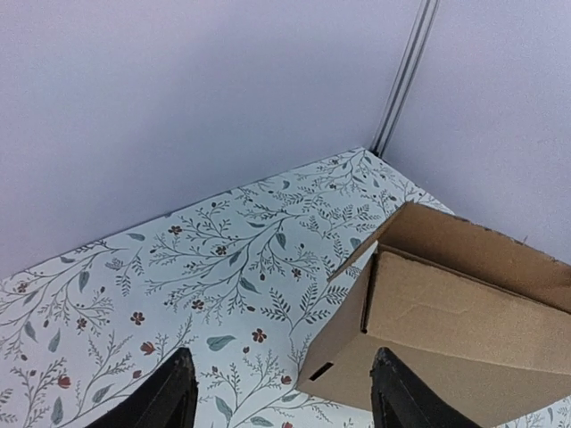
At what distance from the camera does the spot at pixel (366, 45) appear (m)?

approximately 0.498 m

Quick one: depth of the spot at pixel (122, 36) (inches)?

approximately 9.7 in

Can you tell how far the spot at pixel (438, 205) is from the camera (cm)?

approximately 60.0 cm

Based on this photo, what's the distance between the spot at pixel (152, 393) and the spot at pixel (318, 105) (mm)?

approximately 525 mm

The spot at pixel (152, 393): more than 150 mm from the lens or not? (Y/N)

N

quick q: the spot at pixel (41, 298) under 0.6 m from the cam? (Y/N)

Y

